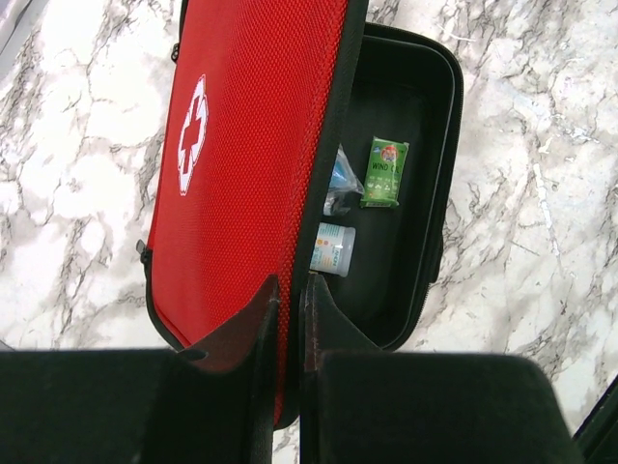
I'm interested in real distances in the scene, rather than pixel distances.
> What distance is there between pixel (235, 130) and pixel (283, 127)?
About 1.2 in, straight-line.
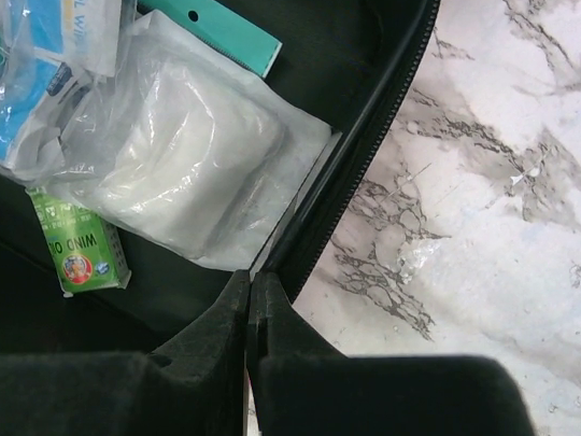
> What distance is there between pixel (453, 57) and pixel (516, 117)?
About 1.7 in, straight-line.
